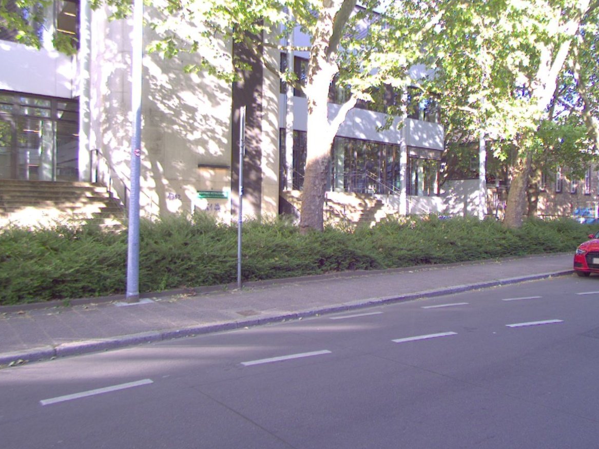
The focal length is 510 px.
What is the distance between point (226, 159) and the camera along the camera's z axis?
18.4 meters

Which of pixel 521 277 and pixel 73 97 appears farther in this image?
pixel 73 97

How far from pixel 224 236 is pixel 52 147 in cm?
1240

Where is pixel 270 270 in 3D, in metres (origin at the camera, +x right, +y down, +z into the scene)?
(-0.58, 0.87, 10.05)

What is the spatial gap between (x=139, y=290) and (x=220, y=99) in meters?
11.3

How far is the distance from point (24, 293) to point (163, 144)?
33.3 ft

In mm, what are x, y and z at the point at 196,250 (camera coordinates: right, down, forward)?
(-1910, 462, 9526)

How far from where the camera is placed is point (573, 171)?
46.5 meters

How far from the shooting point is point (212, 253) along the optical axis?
957cm

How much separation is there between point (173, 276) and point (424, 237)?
718cm

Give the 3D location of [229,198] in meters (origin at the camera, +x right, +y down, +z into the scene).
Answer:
(-2.54, -0.91, 18.53)

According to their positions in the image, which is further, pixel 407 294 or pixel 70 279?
pixel 407 294

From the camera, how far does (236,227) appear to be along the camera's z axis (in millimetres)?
11468

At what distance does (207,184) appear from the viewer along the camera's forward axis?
59.0ft

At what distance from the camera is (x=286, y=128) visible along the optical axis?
21.3m

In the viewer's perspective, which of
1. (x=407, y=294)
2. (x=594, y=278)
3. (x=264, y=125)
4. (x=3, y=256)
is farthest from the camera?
(x=264, y=125)

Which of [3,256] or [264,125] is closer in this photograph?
[3,256]

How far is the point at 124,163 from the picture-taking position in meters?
16.6

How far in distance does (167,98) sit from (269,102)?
13.8ft

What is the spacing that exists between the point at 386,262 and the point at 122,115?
9894 millimetres

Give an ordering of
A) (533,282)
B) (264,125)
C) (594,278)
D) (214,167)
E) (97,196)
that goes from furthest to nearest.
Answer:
(264,125), (214,167), (97,196), (594,278), (533,282)

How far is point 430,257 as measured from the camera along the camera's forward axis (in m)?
13.3

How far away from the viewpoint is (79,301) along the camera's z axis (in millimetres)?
7732
